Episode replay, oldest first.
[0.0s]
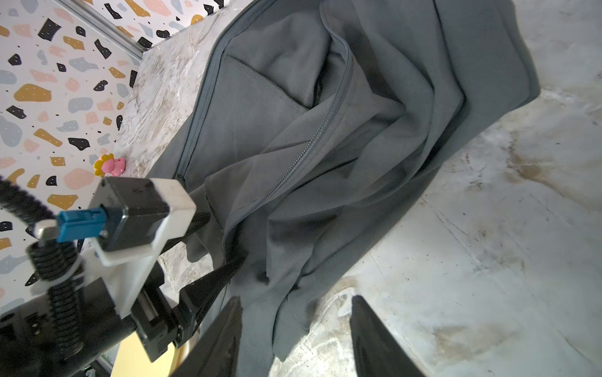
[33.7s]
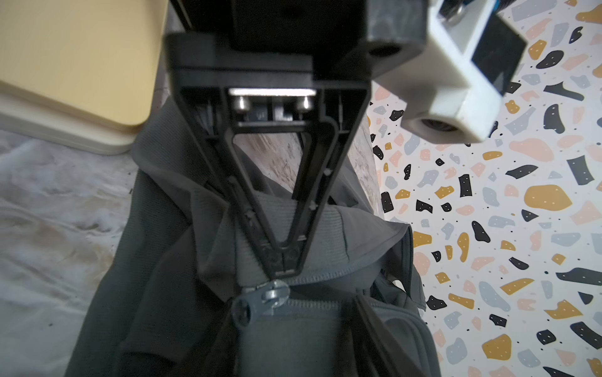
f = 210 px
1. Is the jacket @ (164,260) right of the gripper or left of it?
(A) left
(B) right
A
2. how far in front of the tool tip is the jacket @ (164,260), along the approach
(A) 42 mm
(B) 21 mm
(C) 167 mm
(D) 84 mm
A
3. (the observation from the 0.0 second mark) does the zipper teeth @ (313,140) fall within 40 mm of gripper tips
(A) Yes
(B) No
B
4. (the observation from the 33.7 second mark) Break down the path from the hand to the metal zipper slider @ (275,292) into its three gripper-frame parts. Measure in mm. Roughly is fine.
8 mm to the left; 10 mm up; 1 mm back
